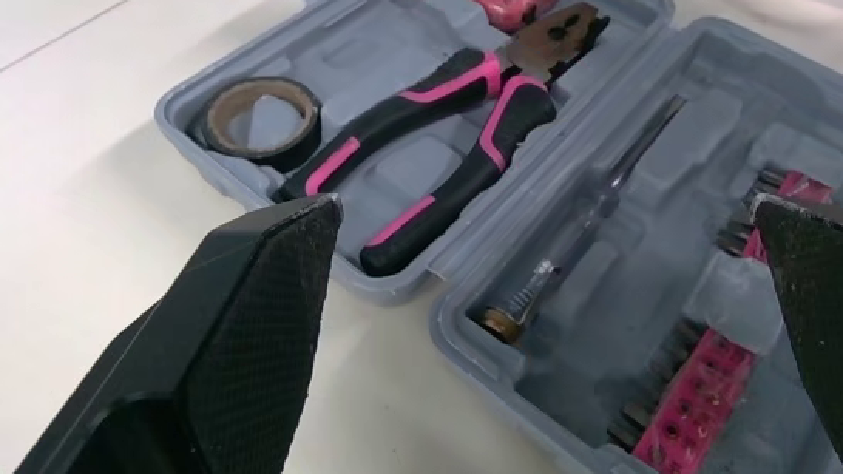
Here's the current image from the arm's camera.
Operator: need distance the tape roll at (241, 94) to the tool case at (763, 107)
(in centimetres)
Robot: The distance is about 21.1 cm.
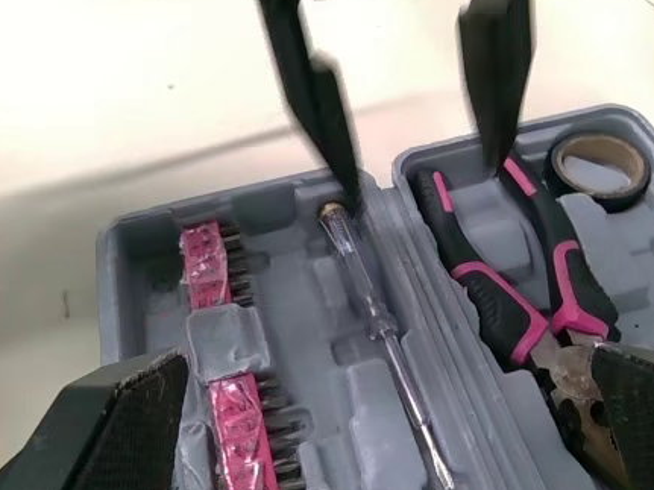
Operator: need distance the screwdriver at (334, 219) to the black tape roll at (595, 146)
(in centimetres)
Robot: The distance is about 12.6 cm.
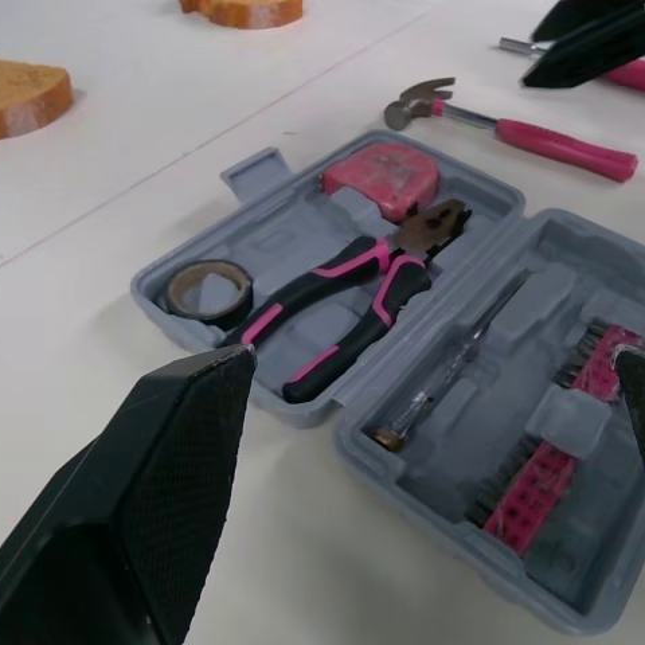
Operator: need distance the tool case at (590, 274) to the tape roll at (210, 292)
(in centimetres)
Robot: The distance is about 19.9 cm.
